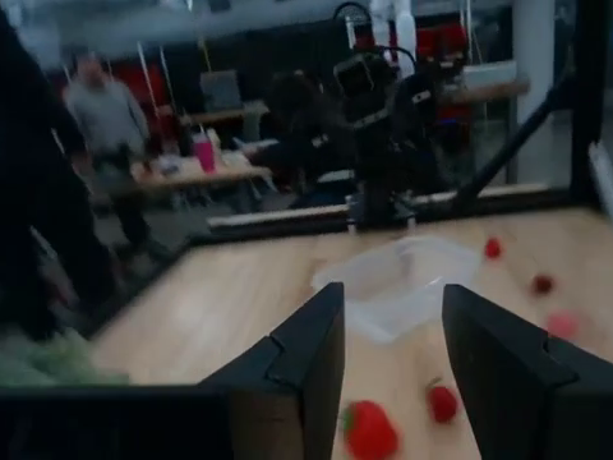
Question: How far ahead of the fingertips is the red strawberry near (372,438), measured along the gripper's pointing direction?
Answer: Close to 4.9 inches.

Question: My hand camera: how far up or down to the red strawberry near (372,438) from my aim?
Answer: Approximately 7.0 inches down.

